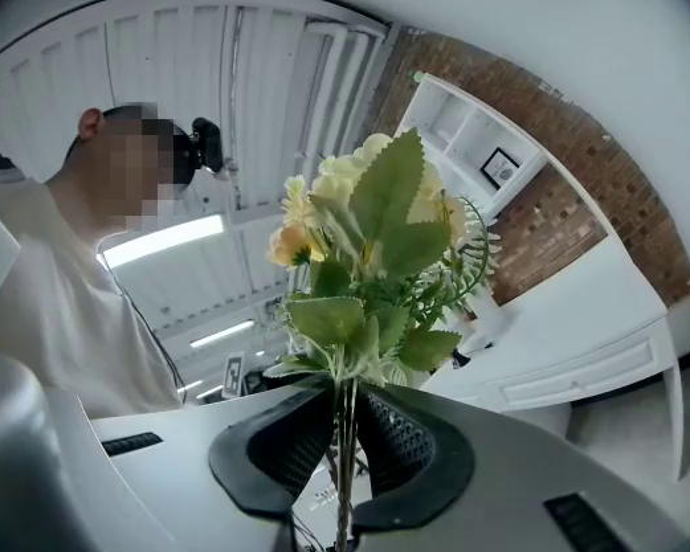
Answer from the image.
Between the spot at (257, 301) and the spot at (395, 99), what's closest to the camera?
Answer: spot at (395, 99)
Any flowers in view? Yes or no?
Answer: yes
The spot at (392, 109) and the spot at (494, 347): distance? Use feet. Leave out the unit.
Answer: 5.4
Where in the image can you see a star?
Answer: not in this picture
